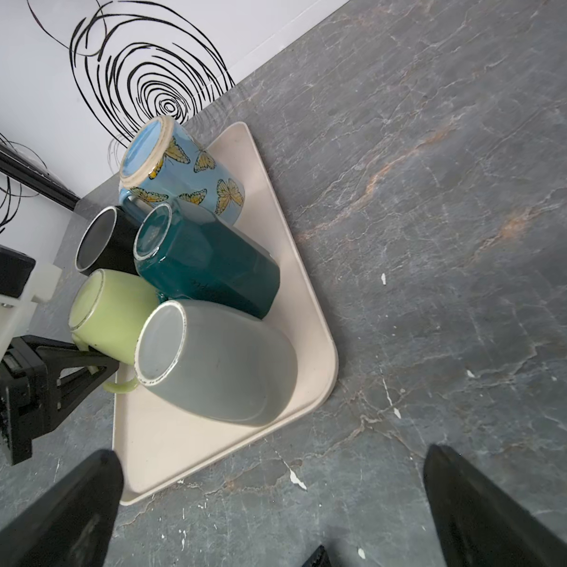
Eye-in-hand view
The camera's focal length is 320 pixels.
depth of the beige rounded tray @ x=181, y=442 = 29.9 cm.
lateral correction for the grey ceramic mug @ x=221, y=362 = Left.
forward end effector travel left to the upside-down lime-green ceramic mug @ x=107, y=310 = 18.2 cm.
the beige rounded tray @ x=181, y=442 sideways correction = 8.2 cm to the left.
the grey ceramic mug @ x=221, y=362 camera distance = 20.1 cm.
lateral correction for the upside-down lime-green ceramic mug @ x=107, y=310 = Left.
